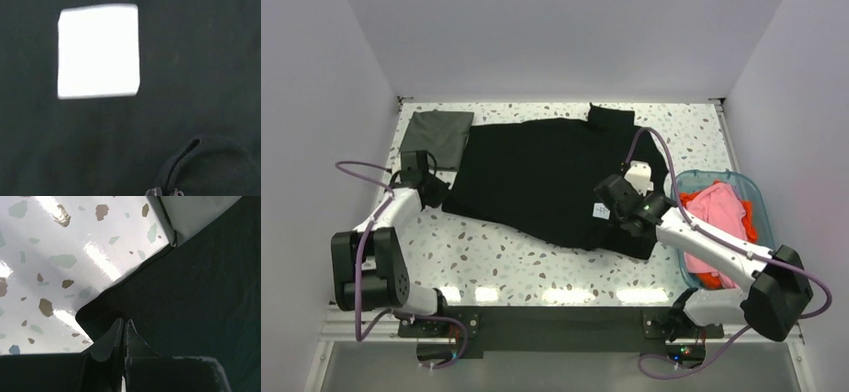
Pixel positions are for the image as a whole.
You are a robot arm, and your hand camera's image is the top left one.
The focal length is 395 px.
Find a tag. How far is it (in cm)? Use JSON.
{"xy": [99, 50], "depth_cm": 24.0}
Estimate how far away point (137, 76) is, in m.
0.24
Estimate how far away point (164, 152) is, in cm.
25.0
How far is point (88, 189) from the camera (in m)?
0.25
